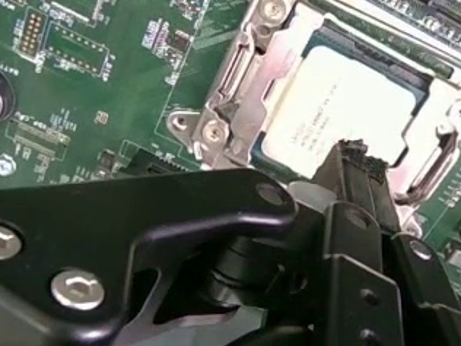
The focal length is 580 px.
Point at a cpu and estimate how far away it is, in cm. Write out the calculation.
Position in the image: (334, 111)
Endpoints: (282, 92), (398, 155)
Size in the image = √((398 - 282)² + (155 - 92)²) = 132 px
Actual size ≈ 4.5 cm
Distance from the camera = focal length × actual size / size in the image = 580 × 4.5 / 132 = 19.8 cm
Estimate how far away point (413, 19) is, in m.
0.180
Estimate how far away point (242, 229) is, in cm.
10.6
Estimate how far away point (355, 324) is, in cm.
8.7
